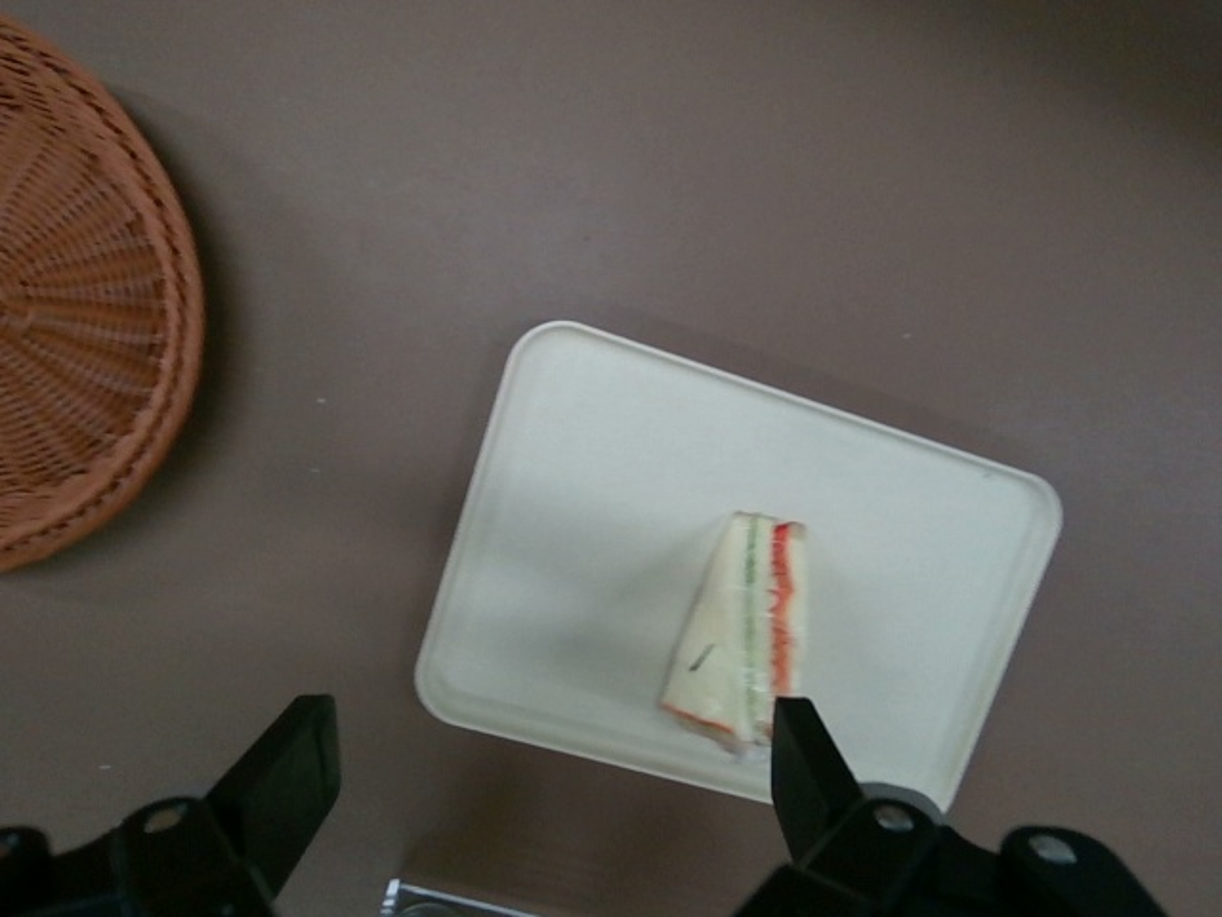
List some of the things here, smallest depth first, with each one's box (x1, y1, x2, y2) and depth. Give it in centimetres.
- brown wicker basket: [0, 17, 202, 571], 41.2 cm
- sandwich wedge: [661, 512, 808, 751], 41.5 cm
- white rectangular tray: [416, 323, 1062, 808], 46.5 cm

